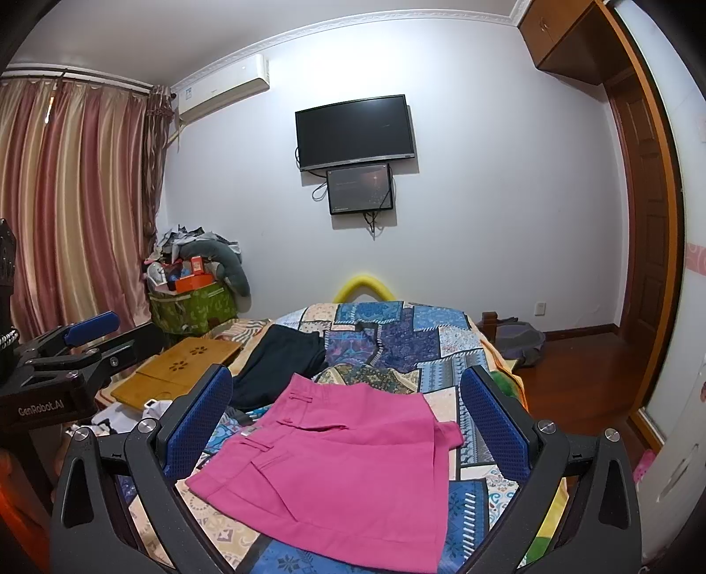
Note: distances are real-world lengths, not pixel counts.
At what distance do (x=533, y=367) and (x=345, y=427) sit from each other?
1526 mm

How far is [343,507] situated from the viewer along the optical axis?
23.9cm

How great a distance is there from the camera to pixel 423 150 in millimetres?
1494

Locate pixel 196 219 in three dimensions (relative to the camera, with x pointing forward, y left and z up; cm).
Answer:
(196.6, 122.6, 60.7)

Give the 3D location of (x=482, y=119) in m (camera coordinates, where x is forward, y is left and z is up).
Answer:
(1.340, -0.902, 1.121)

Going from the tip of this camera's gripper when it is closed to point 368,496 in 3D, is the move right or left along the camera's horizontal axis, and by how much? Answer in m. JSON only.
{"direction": "right", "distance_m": 0.029}

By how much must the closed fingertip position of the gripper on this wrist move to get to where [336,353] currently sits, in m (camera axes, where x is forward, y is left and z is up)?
(0.760, 0.027, -0.167)

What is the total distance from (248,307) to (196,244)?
636 mm

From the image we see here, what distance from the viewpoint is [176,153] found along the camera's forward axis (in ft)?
6.120

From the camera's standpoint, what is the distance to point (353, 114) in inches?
57.35

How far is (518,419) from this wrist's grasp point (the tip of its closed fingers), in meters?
0.082

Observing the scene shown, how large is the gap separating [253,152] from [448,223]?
4.745ft

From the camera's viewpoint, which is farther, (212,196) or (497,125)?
(212,196)

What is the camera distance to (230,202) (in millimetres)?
1868

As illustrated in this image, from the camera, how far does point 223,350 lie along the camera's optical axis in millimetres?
1002

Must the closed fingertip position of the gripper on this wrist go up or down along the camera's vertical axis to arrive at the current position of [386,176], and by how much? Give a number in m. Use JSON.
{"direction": "up", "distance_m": 0.731}

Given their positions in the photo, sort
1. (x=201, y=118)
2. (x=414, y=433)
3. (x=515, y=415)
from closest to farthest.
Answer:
(x=515, y=415) < (x=414, y=433) < (x=201, y=118)

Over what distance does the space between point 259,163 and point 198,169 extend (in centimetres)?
60.9

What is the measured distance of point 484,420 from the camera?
0.091 metres

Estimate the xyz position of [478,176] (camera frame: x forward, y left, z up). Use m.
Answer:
(1.459, -0.851, 0.729)

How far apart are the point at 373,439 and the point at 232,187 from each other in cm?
198.4

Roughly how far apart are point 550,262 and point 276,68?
244.5 centimetres

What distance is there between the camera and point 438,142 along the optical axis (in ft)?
4.785

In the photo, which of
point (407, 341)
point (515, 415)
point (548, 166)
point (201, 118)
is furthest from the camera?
point (201, 118)

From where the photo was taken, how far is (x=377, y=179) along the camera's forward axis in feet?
5.043

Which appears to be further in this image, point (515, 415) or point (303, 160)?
point (303, 160)

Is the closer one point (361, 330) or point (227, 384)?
point (227, 384)
